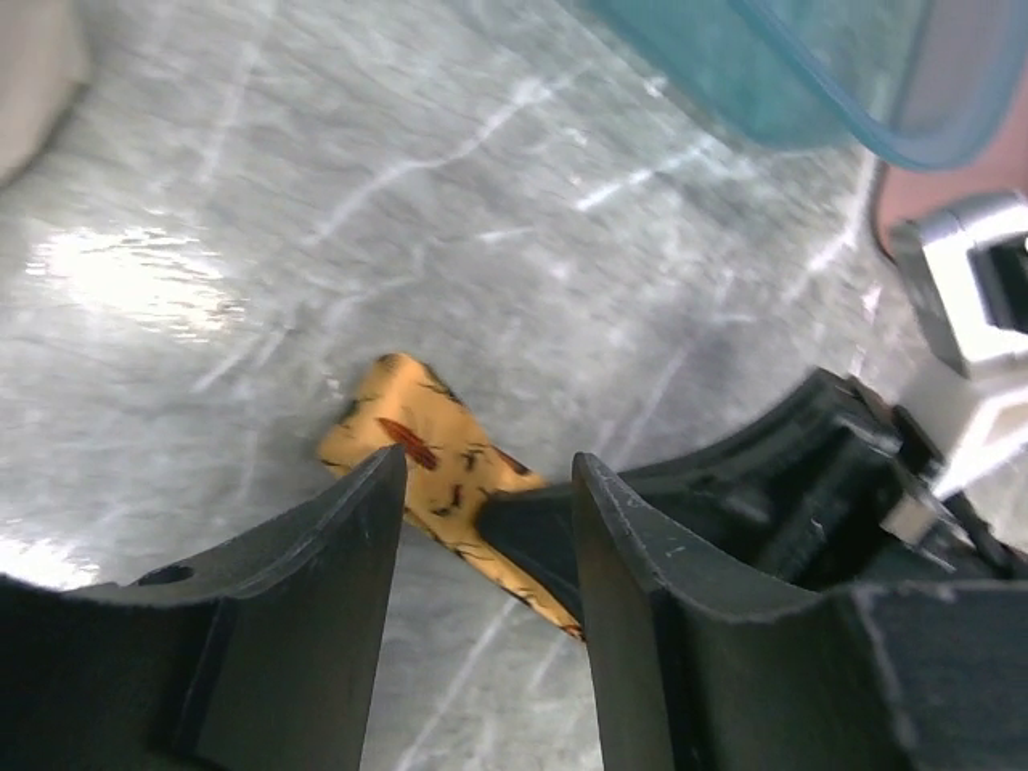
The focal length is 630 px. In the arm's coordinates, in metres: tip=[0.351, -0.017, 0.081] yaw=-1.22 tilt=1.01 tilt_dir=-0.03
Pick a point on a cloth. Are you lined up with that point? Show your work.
Cloth: at (402, 405)
Where the gripper would land if lowered vertically: (388, 446)
Gap right in the picture ≈ -0.001 m
Gap up in the picture ≈ 0.014 m
Picture right, in the arm's axes = (cos(yaw), sin(yaw)) = (cos(-1.22), sin(-1.22)) = (0.344, -0.939)
Picture up, in the arm's axes = (-sin(yaw), cos(yaw)) = (0.939, 0.344)
Move = gap right × picture right + gap up × picture up = -0.001 × (0.344, -0.939) + 0.014 × (0.939, 0.344) = (0.013, 0.006) m
Goal = tip + move = (0.351, -0.017) + (0.013, 0.006) = (0.364, -0.011) m
Distance to move = √(0.013² + 0.006²) = 0.014 m
Lined up (within 0.02 m)? 0.014 < 0.02, so yes
